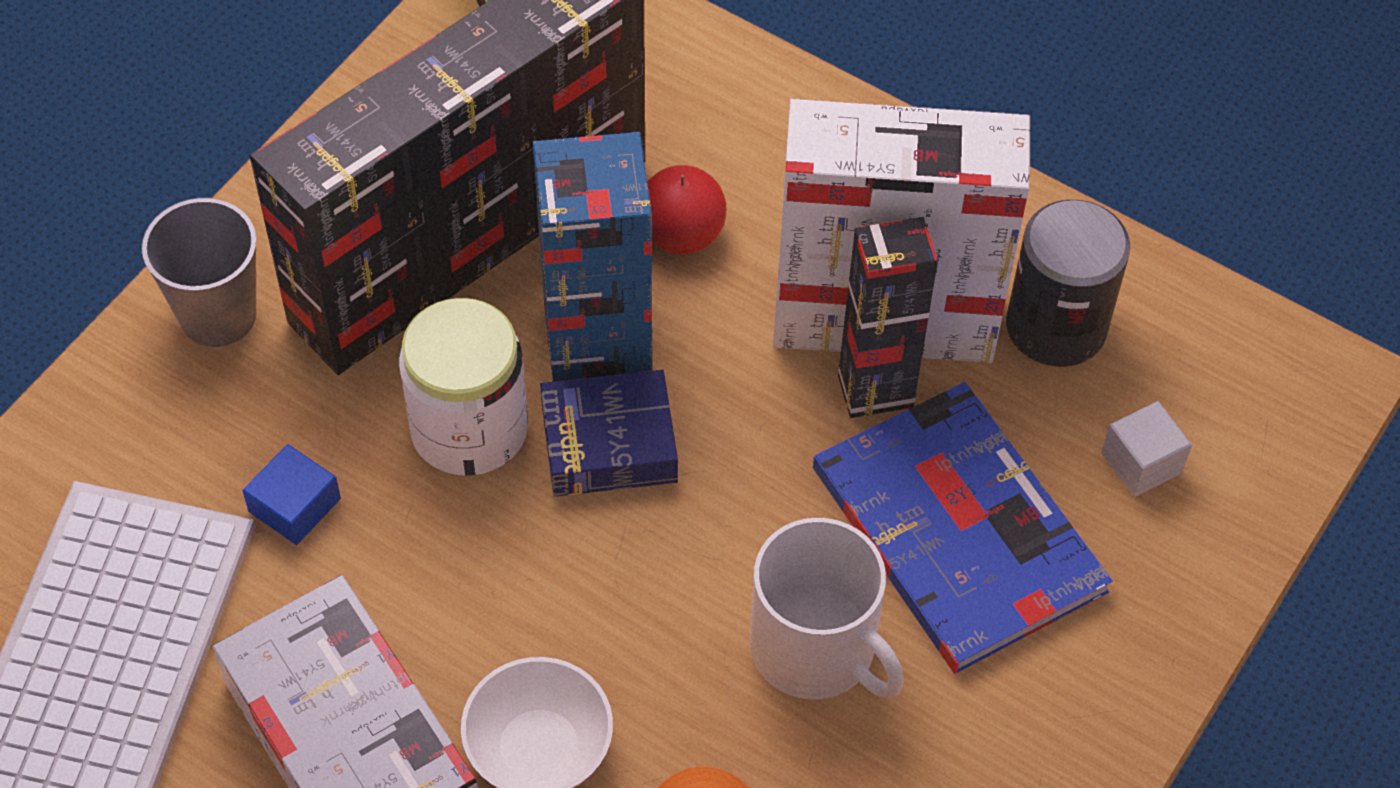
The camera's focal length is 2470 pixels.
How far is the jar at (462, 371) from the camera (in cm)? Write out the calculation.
Actual size ≈ 12.7 cm
Edges: (451, 299), (478, 473)
Size in pixels = sqrt((478 - 451)^2 + (473 - 299)^2) = 176 px
Depth = focal length * actual size / size in pixels = 2470 * 12.7 / 176 = 178.2 cm
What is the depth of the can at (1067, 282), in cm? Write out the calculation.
Actual size ≈ 12.5 cm
Edges: (1049, 365), (1086, 201)
Size in pixels = sqrt((1086 - 1049)^2 + (365 - 201)^2) = 168 px
Depth = focal length * actual size / size in pixels = 2470 * 12.5 / 168 = 183.8 cm
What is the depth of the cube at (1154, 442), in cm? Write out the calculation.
Actual size ≈ 5.3 cm
Edges: (1115, 471), (1177, 426)
Size in pixels = sqrt((1177 - 1115)^2 + (471 - 426)^2) = 77 px
Depth = focal length * actual size / size in pixels = 2470 * 5.3 / 77 = 170.0 cm
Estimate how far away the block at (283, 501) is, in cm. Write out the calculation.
Actual size ≈ 5.3 cm
Edges: (264, 522), (319, 465)
Size in pixels = sqrt((319 - 264)^2 + (522 - 465)^2) = 79 px
Depth = focal length * actual size / size in pixels = 2470 * 5.3 / 79 = 165.7 cm
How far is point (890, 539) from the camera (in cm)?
168.2
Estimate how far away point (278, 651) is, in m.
1.584
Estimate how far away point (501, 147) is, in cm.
171.4
